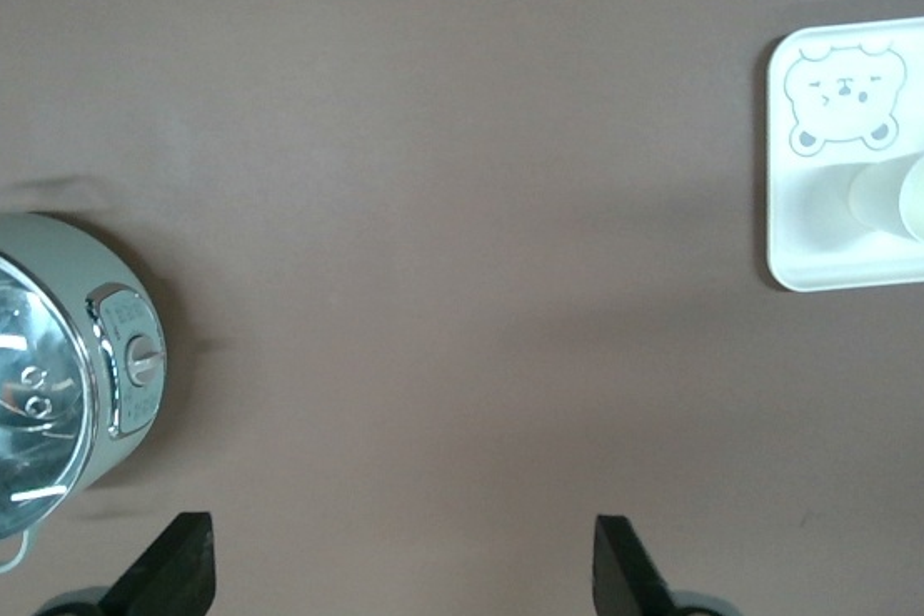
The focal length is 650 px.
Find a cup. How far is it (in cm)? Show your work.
Position in the image: (914, 197)
Edge pixels: (909, 157), (909, 237)
Apparent size = 237 − 157 = 80 px
Real size ≈ 6.0 cm
Depth = focal length × real size ÷ apparent size = 650 × 6.0 ÷ 80 = 48.8 cm
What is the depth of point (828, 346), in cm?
58.9
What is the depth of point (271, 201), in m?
0.57
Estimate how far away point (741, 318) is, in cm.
58.5
